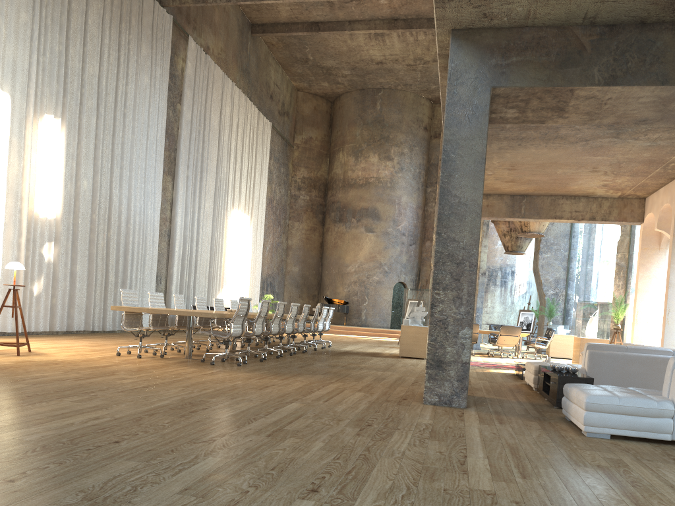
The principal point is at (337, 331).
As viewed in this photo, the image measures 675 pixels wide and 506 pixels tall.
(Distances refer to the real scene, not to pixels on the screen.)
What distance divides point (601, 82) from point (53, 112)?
10.4 metres

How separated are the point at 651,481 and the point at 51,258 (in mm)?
11674

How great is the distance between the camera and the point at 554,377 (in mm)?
6605

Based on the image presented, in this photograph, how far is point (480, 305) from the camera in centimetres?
1934

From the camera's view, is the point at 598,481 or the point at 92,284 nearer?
the point at 598,481

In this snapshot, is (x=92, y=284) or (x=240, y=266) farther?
(x=240, y=266)

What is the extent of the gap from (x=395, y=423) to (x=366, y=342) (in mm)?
14399

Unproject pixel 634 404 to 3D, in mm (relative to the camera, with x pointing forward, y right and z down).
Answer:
(4708, 2413, 598)

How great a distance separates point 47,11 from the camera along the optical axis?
445 inches

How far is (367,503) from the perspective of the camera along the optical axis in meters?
2.71

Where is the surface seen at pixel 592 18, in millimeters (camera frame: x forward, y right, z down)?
(5521, 2428, -2980)

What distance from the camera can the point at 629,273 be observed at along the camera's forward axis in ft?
72.0

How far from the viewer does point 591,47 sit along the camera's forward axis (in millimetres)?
5638

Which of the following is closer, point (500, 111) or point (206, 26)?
point (500, 111)

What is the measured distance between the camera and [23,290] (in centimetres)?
1128

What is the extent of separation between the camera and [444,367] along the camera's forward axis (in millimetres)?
5969

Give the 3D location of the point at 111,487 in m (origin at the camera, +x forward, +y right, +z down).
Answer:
(2.67, -1.05, 0.72)

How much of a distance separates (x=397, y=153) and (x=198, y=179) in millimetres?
12228

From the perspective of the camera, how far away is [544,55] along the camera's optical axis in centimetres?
573

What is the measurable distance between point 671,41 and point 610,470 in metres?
4.30

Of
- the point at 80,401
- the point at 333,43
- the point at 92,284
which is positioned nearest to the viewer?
the point at 80,401

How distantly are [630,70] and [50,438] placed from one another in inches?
233

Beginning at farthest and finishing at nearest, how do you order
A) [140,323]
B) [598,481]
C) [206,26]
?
[206,26] > [140,323] > [598,481]
